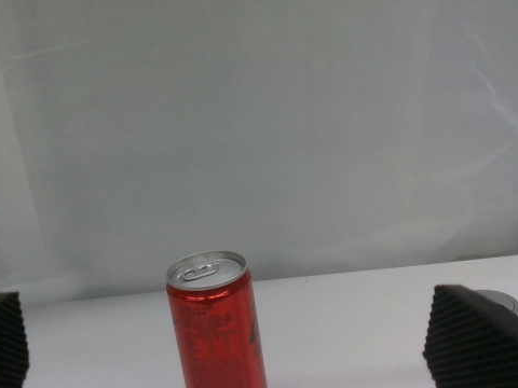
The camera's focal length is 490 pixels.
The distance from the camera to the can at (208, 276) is 12.0 inches.
